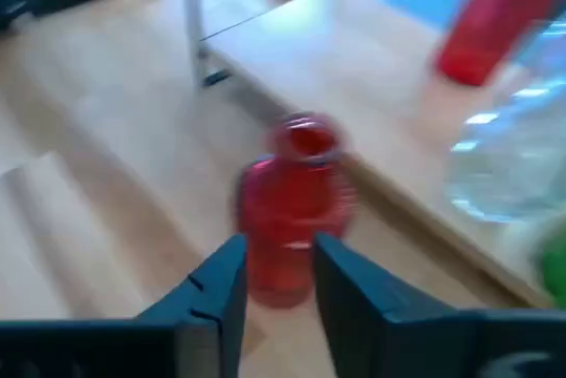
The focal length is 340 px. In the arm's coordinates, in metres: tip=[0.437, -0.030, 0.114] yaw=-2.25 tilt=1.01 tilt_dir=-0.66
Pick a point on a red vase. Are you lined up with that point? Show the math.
Red vase: at (296, 200)
Going straight down, the gripper lands at: (268, 342)
Error right in the image: about 0.008 m
Error up in the image: about 0.025 m
Image right, in the arm's axes = (cos(yaw), sin(yaw)) = (cos(-2.25), sin(-2.25)) = (-0.628, -0.778)
Image up, in the arm's axes = (-sin(yaw), cos(yaw)) = (0.778, -0.628)
Move = error right * image right + error up * image up = 0.008 * (-0.628, -0.778) + 0.025 * (0.778, -0.628) = (0.014, -0.022) m
Target = tip + move = (0.437, -0.030) + (0.014, -0.022) = (0.451, -0.052) m
Distance to move = sqrt(0.014^2 + (-0.022)^2) = 0.026 m
Lined up (within 0.02 m)? 0.026 >= 0.02, so no
